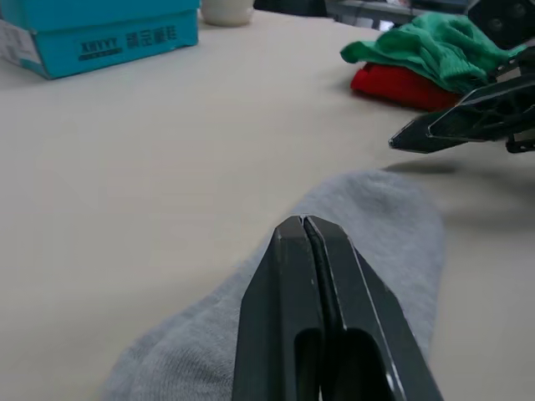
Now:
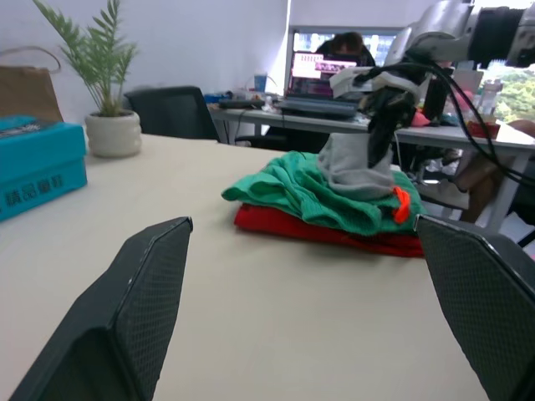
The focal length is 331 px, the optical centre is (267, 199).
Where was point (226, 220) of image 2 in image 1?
[341, 85]
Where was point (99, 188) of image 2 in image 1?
[210, 49]
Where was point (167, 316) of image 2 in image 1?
on the gripper
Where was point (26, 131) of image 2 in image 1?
out of view
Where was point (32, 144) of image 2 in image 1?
out of view
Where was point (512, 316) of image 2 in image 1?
on the gripper
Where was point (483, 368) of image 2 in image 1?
on the gripper
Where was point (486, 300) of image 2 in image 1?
on the gripper
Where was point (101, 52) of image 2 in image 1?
out of view
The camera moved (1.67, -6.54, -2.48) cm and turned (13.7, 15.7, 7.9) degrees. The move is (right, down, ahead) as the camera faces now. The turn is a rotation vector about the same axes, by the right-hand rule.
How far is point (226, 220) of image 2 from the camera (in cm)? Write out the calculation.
In image 1: (341, 85)
Lens distortion: small
Corrected for the turn = (341, 85) rotated by (-13.7, -15.7, -7.9) degrees = (238, 167)
Disparity in y = 167 - 220 = -53 px
Pixels from centre = 167 - 199 = -32 px
Depth = (focal length · move down - pixels from centre · move ahead) / disparity = (331 · (-6.54) - (-32) · (-2.48)) / (-53) = (-2164.74 - 79.36) / (-53) = -2244.1 / (-53) = 42.3 cm
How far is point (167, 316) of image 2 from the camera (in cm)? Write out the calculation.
In image 1: it moves with the camera, so can't triangulate
Depth ≈ 7.7 cm
